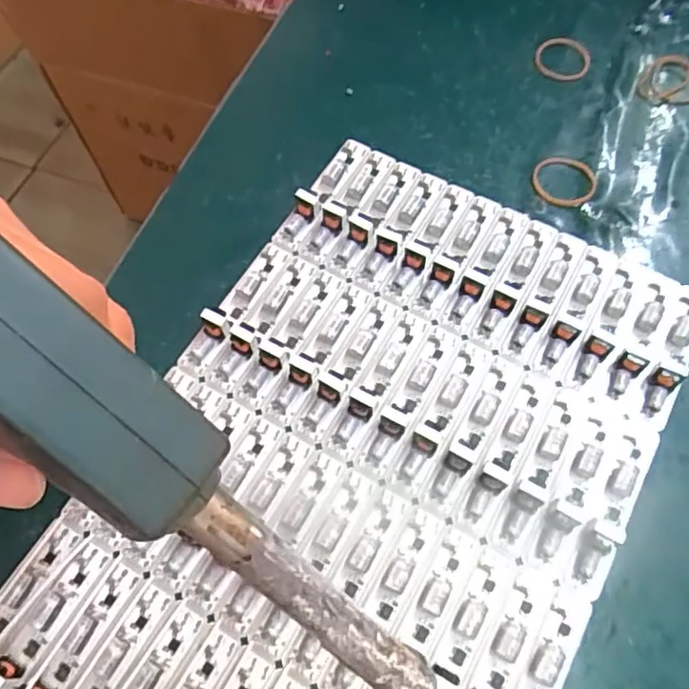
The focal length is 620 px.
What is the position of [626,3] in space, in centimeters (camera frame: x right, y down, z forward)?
(16.6, -20.0, 36.2)

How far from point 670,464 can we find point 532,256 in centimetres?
10.9

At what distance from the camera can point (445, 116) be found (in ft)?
1.102

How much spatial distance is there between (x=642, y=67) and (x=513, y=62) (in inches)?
2.80

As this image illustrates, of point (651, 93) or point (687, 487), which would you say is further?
point (651, 93)

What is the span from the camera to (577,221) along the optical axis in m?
0.301

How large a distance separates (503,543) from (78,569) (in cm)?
16.3

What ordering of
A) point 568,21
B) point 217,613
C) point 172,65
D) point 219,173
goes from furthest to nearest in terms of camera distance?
point 172,65, point 568,21, point 219,173, point 217,613

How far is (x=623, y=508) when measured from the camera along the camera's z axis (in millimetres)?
240

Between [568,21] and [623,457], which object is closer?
[623,457]

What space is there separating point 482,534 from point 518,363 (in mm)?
75

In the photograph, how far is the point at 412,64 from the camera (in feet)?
1.168

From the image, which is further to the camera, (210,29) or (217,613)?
(210,29)

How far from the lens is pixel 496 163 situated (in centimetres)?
32.0

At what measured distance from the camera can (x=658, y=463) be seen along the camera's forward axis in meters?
0.247

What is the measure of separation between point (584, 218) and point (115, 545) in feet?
0.836

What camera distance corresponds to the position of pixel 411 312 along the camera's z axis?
0.930 ft

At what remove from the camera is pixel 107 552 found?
24.3 cm

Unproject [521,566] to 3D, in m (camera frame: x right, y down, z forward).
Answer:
(0.067, 0.084, 0.235)

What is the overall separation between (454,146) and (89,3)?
2.077ft

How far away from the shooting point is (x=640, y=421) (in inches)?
10.06

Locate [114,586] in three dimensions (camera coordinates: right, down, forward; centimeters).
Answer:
(-8.7, 9.1, 23.8)

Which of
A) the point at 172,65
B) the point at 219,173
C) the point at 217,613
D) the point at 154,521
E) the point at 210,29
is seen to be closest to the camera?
the point at 154,521
